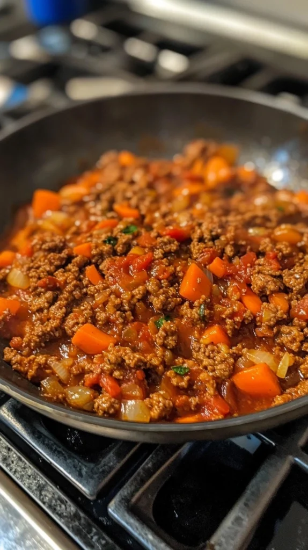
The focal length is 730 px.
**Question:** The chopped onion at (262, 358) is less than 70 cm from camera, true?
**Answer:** yes

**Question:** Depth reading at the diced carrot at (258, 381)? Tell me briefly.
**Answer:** Roughly 35.3 cm.

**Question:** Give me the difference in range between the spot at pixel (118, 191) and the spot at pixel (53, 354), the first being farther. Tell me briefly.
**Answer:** Looks like 10.5 cm.

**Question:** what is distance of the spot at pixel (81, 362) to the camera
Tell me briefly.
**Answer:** Roughly 36.7 cm from the viewpoint.

